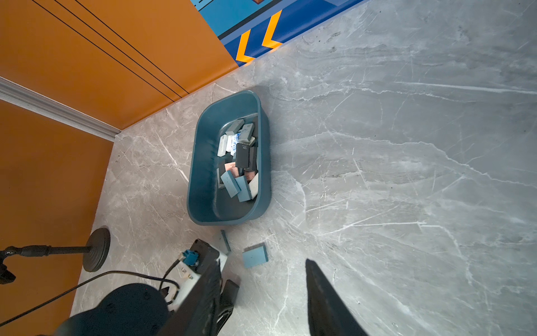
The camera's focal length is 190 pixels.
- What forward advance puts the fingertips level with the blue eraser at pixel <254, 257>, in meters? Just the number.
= 0.163
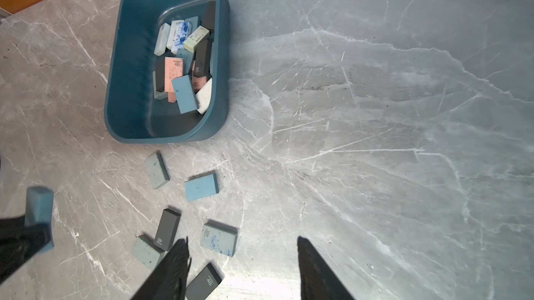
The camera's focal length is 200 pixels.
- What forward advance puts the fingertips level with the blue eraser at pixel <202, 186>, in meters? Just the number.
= 0.146
